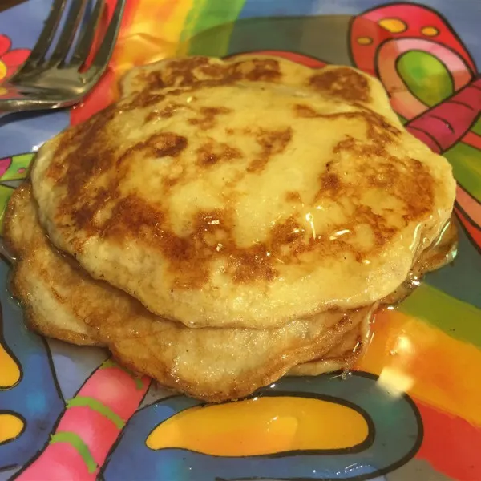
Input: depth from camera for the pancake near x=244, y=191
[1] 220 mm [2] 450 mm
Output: [1]
